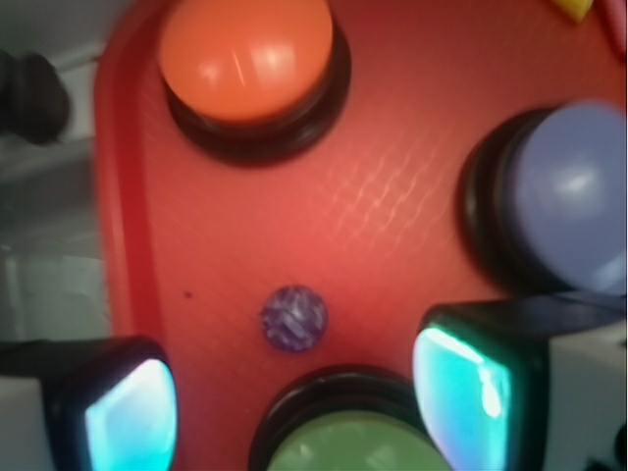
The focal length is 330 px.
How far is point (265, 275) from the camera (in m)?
0.142
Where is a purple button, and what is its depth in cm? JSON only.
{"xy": [565, 188], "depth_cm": 10.1}
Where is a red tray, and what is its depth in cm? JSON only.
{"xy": [349, 220], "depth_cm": 14.1}
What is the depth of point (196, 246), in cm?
14.6
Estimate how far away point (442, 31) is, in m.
0.146
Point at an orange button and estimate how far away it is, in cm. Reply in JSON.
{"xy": [240, 61], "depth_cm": 11.6}
